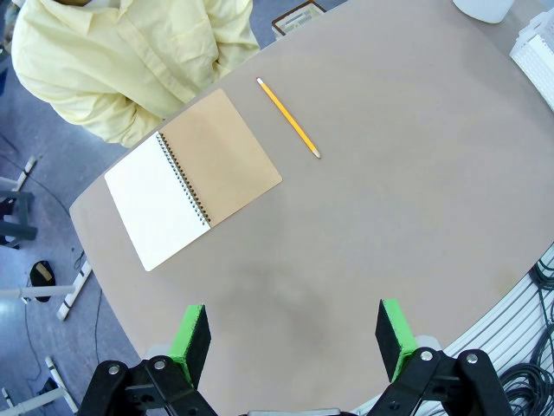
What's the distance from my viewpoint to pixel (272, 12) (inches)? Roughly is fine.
Approximately 61 inches.

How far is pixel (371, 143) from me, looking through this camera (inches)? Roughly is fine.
I'd say 19 inches.

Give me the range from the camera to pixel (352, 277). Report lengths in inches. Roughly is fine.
Looks like 18 inches.

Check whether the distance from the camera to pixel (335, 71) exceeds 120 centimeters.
No.

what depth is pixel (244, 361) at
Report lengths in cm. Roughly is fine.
47 centimeters, roughly.

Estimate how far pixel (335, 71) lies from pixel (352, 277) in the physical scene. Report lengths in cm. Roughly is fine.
My estimate is 34 centimeters.

